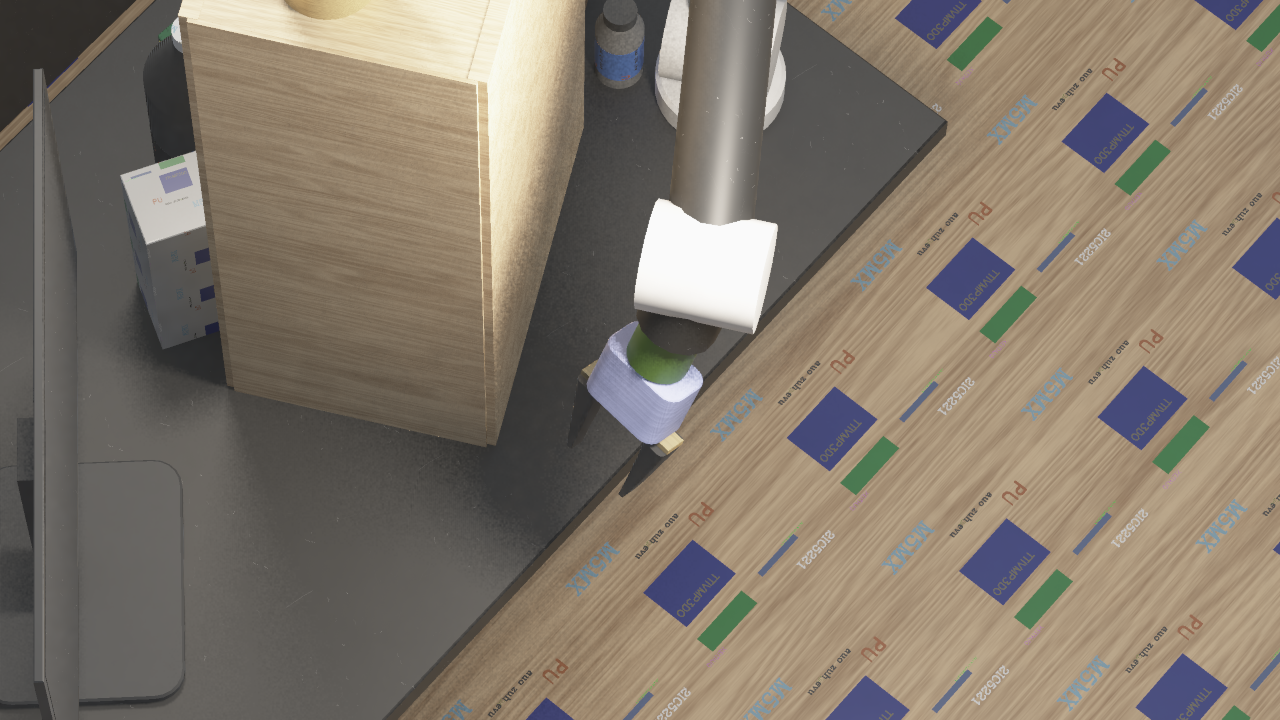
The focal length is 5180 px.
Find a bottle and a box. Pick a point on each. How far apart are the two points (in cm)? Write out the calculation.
Bottle: pixel (619, 44), depth: about 453.9 cm
Box: pixel (171, 248), depth: about 433.0 cm
Offset in the image plane: about 41.6 cm
Depth offset = 453.9 - 433.0 = 20.9 cm
Distance = sqrt(offset in the image plane^2 + depth offset^2) = sqrt(41.6^2 + 20.9^2) = 46.6 cm
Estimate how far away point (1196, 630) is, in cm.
504.8
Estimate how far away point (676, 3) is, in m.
4.490
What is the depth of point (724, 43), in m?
4.053
